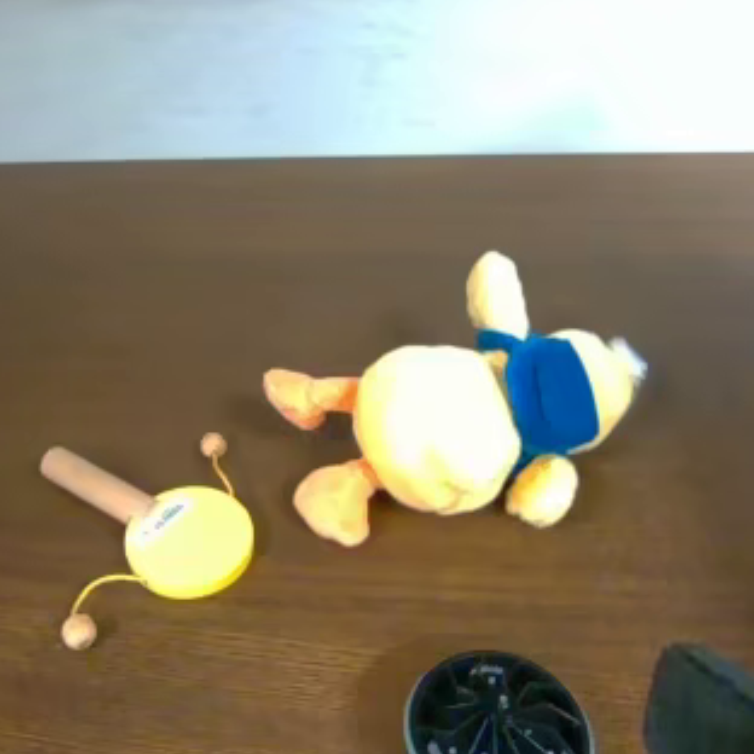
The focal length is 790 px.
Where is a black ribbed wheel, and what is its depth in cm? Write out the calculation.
Location: (499, 733)
Endpoints: (407, 747), (593, 747)
Size in the image = 593 − 407 = 186 px
True size ≈ 5.1 cm
Distance = focal length × true size / size in the image = 790 × 5.1 / 186 = 21.7 cm
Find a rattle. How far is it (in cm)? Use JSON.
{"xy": [192, 523], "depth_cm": 30.9}
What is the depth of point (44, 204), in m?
0.591
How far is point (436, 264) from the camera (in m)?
0.471
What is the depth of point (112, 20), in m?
0.576
